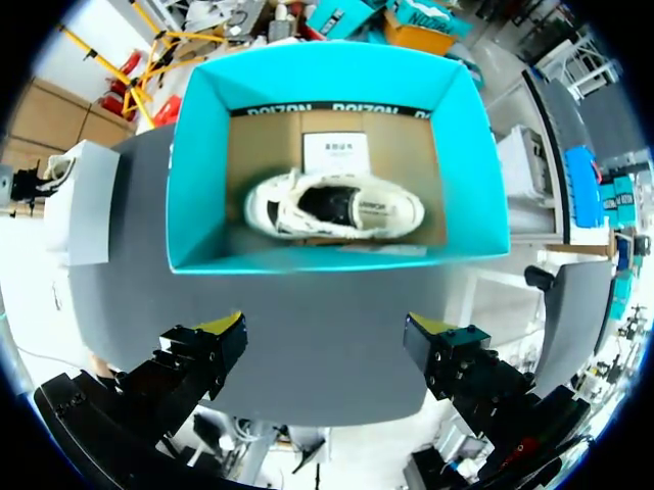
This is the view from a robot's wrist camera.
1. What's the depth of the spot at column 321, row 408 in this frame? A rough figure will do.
35 centimeters
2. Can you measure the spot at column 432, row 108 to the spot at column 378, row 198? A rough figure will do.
22 centimeters
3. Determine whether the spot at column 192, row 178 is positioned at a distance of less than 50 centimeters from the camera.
yep
